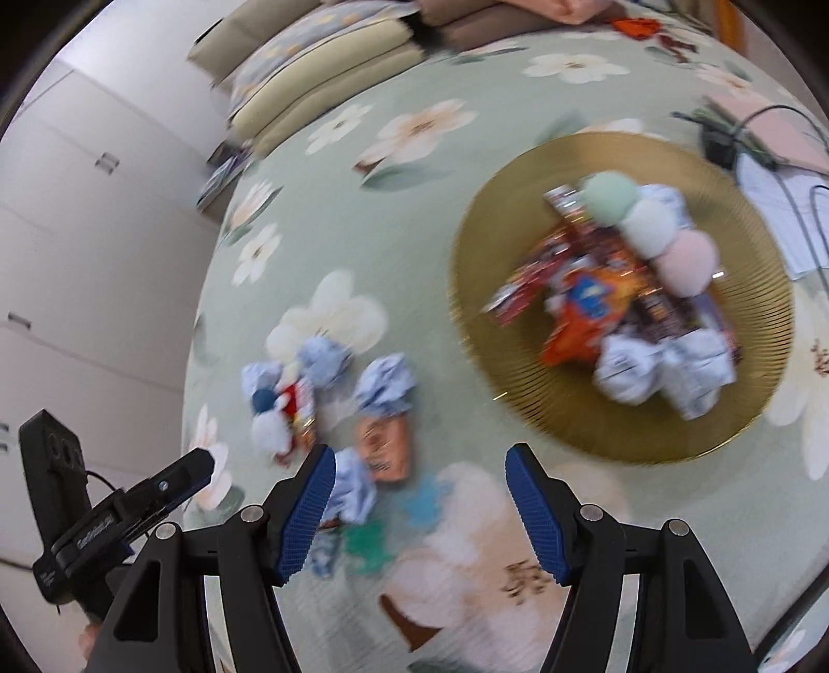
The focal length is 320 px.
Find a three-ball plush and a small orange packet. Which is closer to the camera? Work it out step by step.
Three-ball plush: at (648, 233), depth ≈ 16.3 cm
Small orange packet: at (384, 445), depth ≈ 26.9 cm
Comparison: 16.3 < 26.9
Answer: three-ball plush
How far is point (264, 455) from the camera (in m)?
0.363
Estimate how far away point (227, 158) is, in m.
1.271
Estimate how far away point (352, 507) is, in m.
0.240
